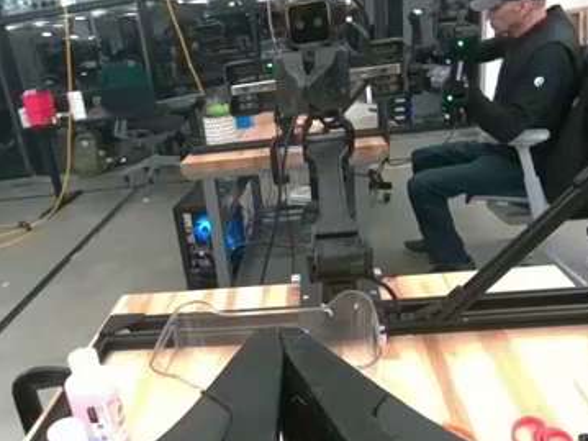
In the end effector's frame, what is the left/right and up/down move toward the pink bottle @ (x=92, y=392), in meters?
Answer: 0.149 meters to the left; 0.237 meters down.
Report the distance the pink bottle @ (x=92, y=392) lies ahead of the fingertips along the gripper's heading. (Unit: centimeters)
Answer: 33.6 centimeters.
